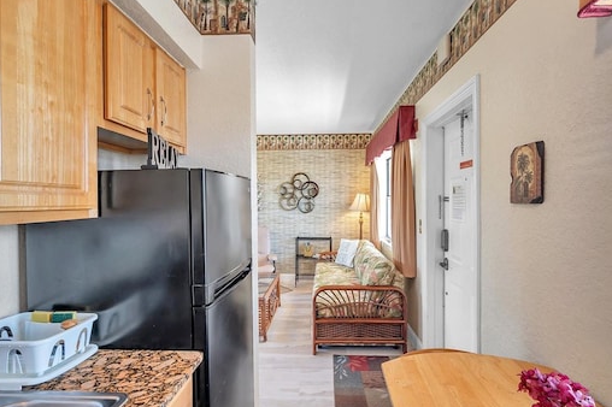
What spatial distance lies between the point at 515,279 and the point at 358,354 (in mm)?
2003

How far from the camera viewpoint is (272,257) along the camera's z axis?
5.43m

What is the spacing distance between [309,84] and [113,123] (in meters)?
2.38

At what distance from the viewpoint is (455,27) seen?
2132 mm

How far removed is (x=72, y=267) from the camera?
4.09 ft

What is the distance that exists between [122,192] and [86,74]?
0.41 m

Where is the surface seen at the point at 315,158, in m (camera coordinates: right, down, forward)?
(0.18, -0.83, 6.02)

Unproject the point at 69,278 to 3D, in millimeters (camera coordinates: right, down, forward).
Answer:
(-882, 282, 1253)

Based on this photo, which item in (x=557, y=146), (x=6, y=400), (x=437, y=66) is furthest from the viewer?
(x=437, y=66)

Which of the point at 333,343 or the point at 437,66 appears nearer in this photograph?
the point at 437,66

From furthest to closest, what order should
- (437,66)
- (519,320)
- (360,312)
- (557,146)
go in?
(360,312)
(437,66)
(519,320)
(557,146)

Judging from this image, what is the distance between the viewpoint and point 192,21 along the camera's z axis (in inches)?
70.2

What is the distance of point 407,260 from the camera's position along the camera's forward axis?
3108 millimetres

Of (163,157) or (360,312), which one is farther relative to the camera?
(360,312)

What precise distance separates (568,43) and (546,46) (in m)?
0.13

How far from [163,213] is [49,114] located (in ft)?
1.45

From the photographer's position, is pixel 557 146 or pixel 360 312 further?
pixel 360 312

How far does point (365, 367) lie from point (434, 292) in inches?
35.1

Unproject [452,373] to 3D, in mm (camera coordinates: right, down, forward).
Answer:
(552, 641, 1212)

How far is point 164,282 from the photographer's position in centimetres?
123

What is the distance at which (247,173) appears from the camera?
74.2 inches

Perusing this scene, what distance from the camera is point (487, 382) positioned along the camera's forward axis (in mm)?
1140

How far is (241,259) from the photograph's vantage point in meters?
1.64
